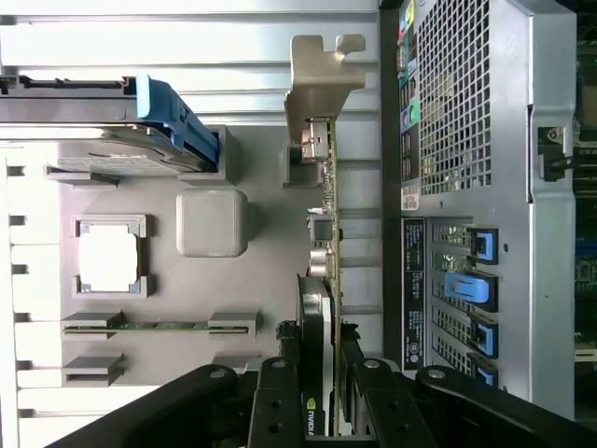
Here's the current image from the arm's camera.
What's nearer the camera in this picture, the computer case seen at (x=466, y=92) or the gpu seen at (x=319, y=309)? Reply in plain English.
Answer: The gpu is closer to the camera.
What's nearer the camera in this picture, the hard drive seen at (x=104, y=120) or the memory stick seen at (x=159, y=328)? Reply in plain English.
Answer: The hard drive is closer to the camera.
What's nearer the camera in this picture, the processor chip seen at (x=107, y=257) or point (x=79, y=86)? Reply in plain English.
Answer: Point (x=79, y=86) is closer to the camera.
